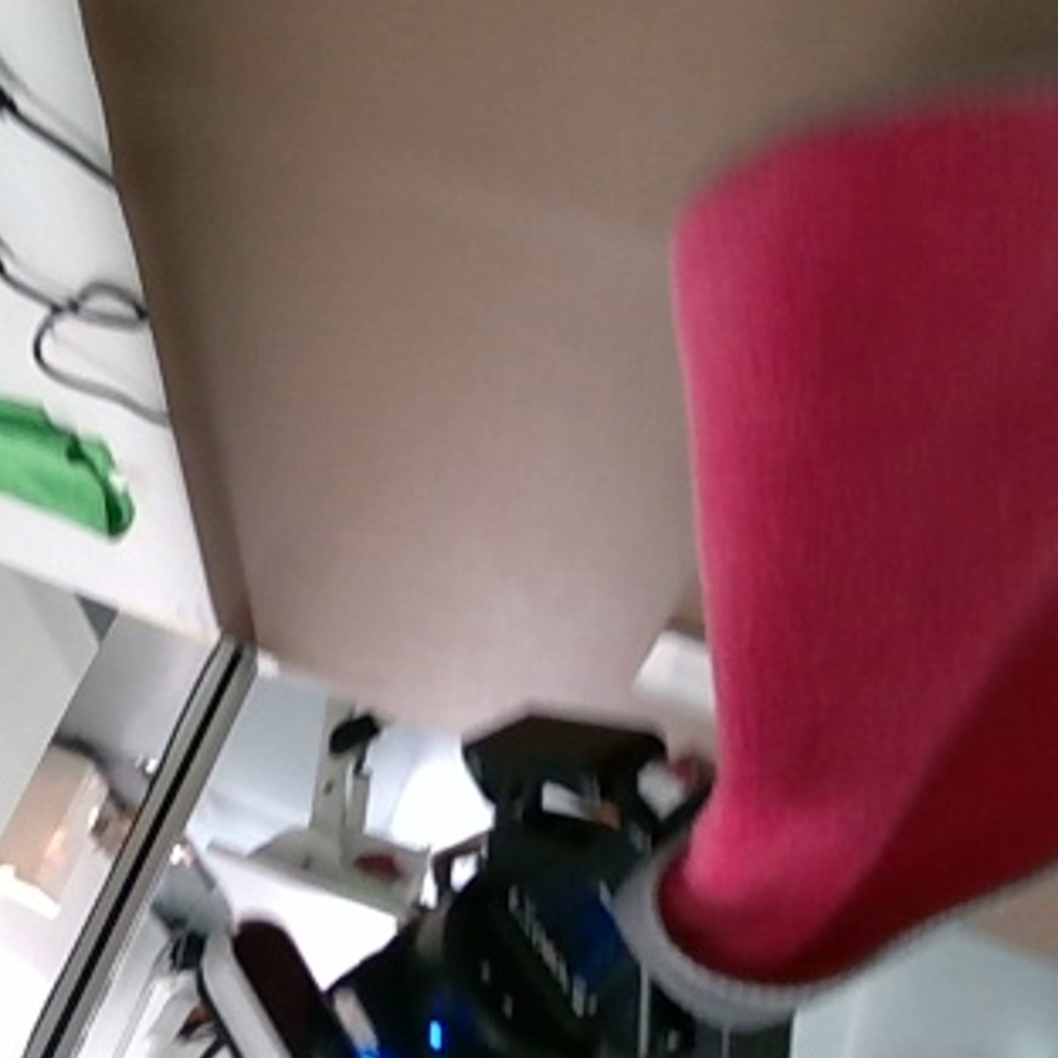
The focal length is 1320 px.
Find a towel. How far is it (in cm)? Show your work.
Pixel: (937, 530)
Opposite edges: (863, 119), (982, 900)
Apparent span = sqrt((982 - 863)^2 + (900 - 119)^2) = 790 px
Real span: about 22.0 cm
Distance from the camera = focal length * real span / apparent span = 1320 * 22.0 / 790 = 36.8 cm
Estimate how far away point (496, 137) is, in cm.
61.4
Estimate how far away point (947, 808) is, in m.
0.358
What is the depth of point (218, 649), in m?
1.363
